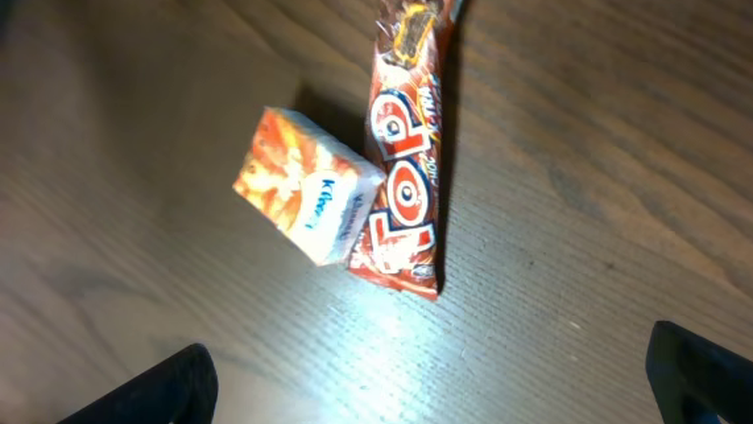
Prompt: If we only count the gripper's forward direction, how far is the small orange box at (306, 186) from the fingertips?
Response: 12.1 centimeters.

Prompt: How far must the jaws travel forward to reach the level of the red candy bar at (405, 163)?
Response: 12.8 centimeters.

Prompt: Does the small orange box at (306, 186) sit on the left-hand side of the gripper in this picture?
Response: Yes.

